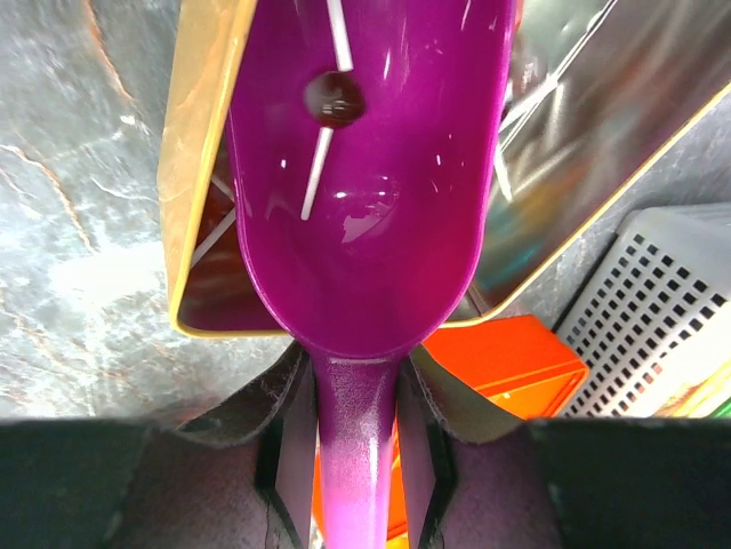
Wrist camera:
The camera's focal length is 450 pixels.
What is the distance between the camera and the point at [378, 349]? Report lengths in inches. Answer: ~4.5 inches
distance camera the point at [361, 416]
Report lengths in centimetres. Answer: ~12.2 centimetres
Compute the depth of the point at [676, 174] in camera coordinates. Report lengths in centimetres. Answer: ~34.3 centimetres
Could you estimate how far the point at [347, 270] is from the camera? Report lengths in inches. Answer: ~5.1 inches
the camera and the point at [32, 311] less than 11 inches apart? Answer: Yes
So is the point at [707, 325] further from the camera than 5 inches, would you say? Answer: Yes
